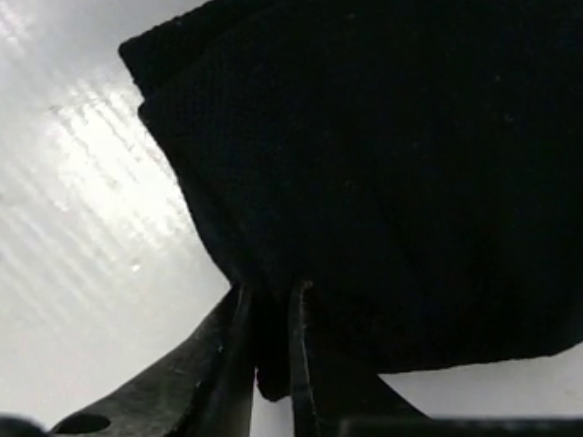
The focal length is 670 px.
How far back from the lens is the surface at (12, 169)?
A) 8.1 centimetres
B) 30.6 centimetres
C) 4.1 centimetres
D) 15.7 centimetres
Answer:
D)
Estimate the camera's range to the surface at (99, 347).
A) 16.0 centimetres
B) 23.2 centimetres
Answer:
A)
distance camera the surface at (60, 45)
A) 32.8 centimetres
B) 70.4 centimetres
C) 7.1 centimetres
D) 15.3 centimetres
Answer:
D)
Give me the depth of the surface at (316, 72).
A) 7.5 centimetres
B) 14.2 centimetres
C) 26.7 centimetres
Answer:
B)
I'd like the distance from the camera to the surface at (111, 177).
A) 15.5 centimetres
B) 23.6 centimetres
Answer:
A)
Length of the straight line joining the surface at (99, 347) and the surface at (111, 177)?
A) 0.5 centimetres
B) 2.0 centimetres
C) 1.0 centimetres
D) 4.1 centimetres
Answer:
D)
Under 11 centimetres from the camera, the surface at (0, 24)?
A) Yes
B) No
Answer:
B)
